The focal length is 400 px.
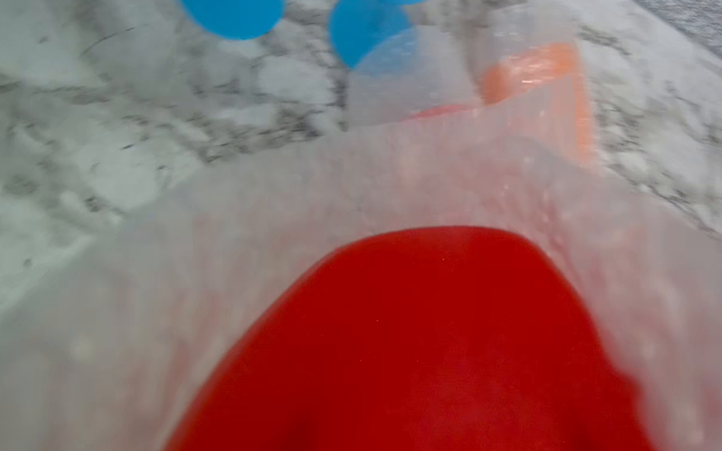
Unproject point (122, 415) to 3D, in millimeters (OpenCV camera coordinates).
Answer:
(-140, 107, 282)

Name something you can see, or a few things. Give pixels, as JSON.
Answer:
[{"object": "red glass", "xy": [404, 386]}]

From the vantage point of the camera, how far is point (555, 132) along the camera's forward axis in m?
0.27

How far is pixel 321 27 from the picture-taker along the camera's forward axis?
1.076ft

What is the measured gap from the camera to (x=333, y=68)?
0.33 meters

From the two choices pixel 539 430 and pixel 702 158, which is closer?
pixel 539 430

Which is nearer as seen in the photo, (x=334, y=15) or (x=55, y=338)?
(x=55, y=338)

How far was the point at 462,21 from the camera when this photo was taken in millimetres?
352

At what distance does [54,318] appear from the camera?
28.1cm

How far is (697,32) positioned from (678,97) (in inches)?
3.94

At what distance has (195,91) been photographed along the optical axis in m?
0.31

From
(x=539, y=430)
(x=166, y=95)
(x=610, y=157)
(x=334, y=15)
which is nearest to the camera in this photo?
(x=539, y=430)

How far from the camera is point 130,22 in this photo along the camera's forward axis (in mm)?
304

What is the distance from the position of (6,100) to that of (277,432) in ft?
0.93

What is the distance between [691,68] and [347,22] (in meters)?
0.41

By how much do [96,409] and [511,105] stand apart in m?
0.32

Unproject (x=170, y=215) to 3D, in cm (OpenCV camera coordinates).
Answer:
(-12.4, -0.8, 29.7)

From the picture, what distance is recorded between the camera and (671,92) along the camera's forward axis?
1.280ft
